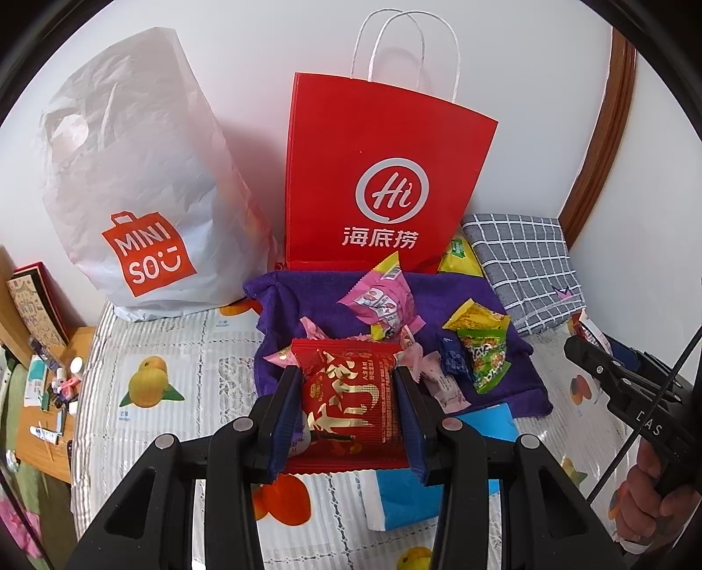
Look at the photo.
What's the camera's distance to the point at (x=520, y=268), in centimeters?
I'd say 42.0 cm.
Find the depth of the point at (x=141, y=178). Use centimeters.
The camera is 15.2 cm from the point at (x=141, y=178).
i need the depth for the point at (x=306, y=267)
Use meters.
The depth is 0.338 m.
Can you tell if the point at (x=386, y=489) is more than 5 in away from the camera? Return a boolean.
true
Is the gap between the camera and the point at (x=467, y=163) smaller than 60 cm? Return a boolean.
true
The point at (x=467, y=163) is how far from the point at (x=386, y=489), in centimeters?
Best guess: 33.4 cm.
